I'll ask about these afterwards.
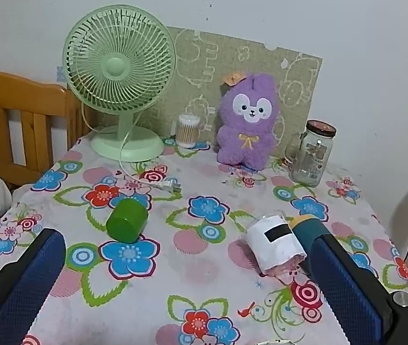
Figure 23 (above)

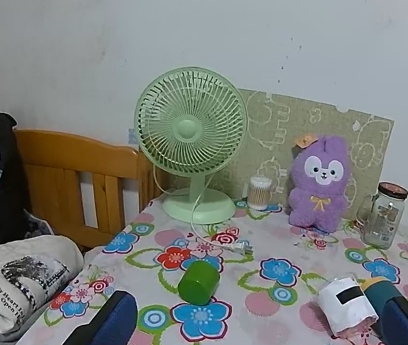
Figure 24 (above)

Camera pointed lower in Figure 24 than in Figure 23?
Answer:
No.
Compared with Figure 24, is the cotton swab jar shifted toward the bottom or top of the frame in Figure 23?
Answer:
Top.
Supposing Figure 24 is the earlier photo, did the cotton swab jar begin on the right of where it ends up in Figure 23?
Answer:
Yes.
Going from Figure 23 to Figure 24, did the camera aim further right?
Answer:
No.
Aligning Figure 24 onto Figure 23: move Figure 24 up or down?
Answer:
Up.
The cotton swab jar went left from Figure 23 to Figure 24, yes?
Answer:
No.
